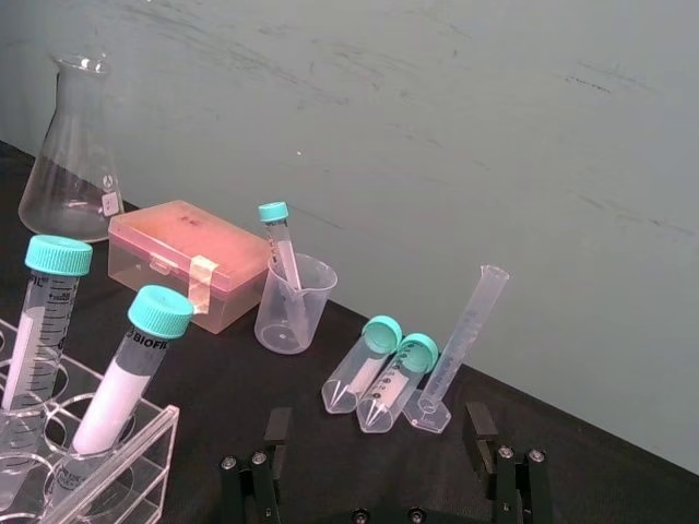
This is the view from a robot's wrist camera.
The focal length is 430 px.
<question>Verify: width of the test tube located at (360, 366) > 5 cm?</question>
<answer>no</answer>
